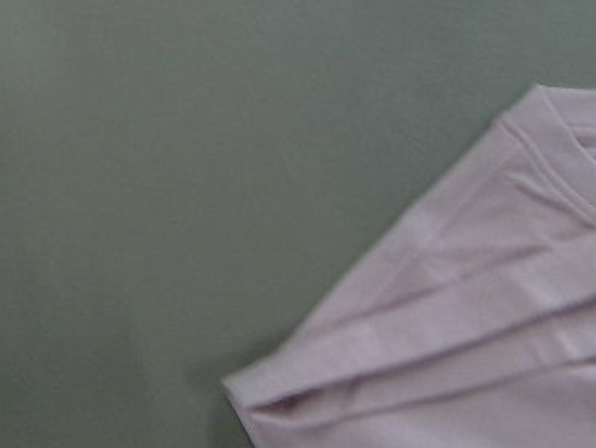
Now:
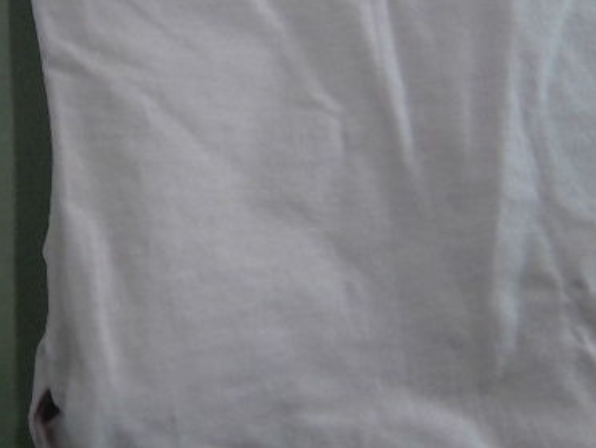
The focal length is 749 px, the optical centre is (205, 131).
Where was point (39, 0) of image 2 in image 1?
out of view
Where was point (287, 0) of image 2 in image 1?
out of view
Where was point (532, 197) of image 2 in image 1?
out of view
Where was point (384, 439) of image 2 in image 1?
out of view
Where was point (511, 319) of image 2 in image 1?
out of view
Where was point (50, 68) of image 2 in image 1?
out of view
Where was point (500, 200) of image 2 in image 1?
out of view
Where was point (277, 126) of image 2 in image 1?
out of view
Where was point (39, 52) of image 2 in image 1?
out of view
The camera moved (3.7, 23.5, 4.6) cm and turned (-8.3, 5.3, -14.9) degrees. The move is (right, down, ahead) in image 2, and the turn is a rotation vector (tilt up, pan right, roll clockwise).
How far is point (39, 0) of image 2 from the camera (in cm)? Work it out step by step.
Same point in image 1: out of view, so can't triangulate
Estimated depth ≈ 19.6 cm
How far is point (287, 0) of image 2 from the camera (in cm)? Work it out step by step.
Same point in image 1: out of view, so can't triangulate
Estimated depth ≈ 20.5 cm
